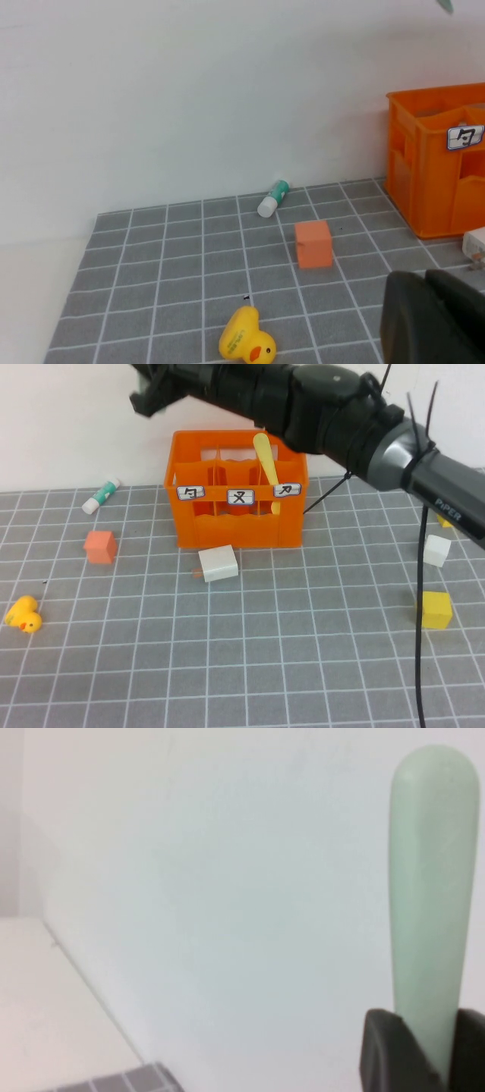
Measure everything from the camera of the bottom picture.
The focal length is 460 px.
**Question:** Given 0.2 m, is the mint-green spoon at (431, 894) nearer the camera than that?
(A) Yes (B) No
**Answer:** A

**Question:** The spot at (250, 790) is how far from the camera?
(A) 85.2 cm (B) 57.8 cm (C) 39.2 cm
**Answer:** C

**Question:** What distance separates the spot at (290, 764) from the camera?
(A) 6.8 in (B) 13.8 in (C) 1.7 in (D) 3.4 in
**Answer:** B

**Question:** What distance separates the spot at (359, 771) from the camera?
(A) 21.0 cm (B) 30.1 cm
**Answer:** B

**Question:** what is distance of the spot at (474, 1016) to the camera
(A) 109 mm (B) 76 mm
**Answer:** A

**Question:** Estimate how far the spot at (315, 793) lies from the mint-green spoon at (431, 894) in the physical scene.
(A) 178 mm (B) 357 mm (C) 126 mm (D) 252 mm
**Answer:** D

